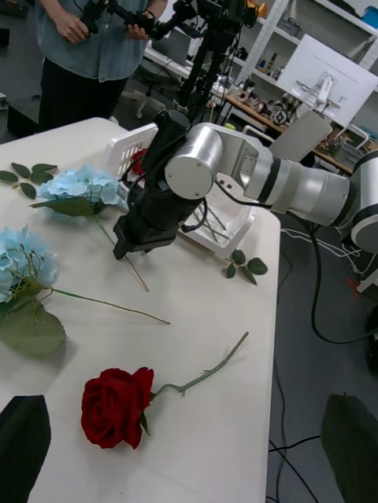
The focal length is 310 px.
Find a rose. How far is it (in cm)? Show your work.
Pixel: (114, 407)
Edges: (81, 408), (146, 408)
Size in pixels = 146 − 81 = 65 px
Actual size ≈ 7.3 cm
Distance = focal length × actual size ÷ size in pixels = 310 × 7.3 ÷ 65 = 34.8 cm
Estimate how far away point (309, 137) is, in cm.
184.8
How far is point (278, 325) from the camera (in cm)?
190.8
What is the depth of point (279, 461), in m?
1.30
